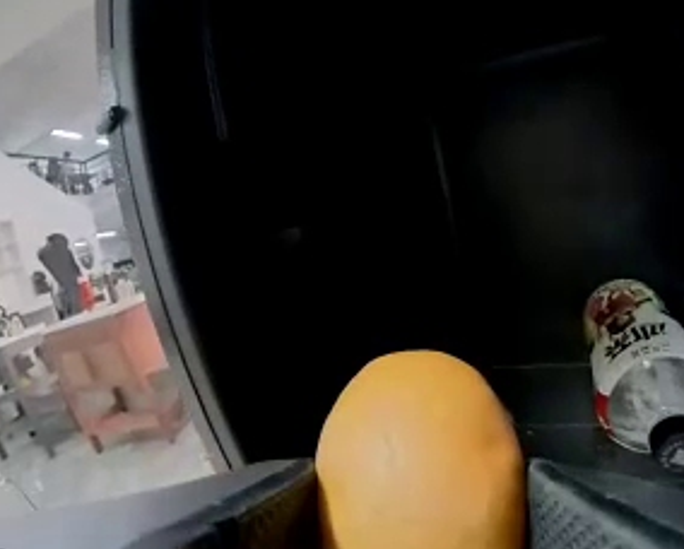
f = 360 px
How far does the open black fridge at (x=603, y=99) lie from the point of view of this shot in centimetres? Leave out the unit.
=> 28.5
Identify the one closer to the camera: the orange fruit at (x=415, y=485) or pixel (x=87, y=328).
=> orange fruit at (x=415, y=485)
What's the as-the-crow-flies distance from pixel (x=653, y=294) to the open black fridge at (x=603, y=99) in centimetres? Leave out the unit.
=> 20.3
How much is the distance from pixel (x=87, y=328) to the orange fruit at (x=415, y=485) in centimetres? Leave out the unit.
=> 234.7
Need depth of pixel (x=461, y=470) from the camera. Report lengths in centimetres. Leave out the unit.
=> 7.7
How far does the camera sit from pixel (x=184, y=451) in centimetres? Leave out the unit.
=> 191.1
